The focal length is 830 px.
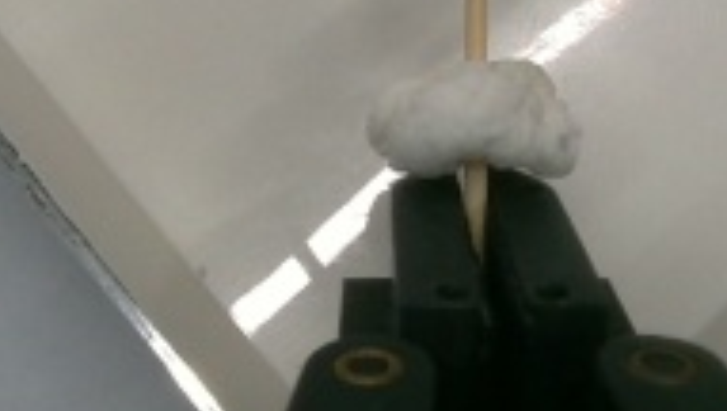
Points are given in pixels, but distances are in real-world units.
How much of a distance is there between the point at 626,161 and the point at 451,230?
1.69 inches

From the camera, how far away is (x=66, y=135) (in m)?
0.117

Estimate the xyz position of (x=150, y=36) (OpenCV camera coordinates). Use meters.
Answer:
(-0.032, -0.026, 0.124)

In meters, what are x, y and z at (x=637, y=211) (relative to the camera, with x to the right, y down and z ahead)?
(0.039, 0.001, 0.118)

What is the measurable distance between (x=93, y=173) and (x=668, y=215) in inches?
3.20

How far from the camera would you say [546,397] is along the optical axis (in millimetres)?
75

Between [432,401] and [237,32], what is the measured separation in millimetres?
76

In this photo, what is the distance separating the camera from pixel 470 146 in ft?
0.297

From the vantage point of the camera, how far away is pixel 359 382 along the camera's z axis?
2.72 inches

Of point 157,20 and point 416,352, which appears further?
point 157,20

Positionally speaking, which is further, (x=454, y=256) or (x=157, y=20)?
(x=157, y=20)

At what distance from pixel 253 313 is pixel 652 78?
6.9cm

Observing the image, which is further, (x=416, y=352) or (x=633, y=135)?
(x=633, y=135)

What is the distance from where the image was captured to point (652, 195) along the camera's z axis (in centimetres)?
11.9

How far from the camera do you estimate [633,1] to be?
128 mm

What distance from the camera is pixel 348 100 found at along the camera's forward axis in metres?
0.122

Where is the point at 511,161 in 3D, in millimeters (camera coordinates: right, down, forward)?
(17, -5, 94)

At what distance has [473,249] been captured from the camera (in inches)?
3.53

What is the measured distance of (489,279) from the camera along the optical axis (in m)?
0.088
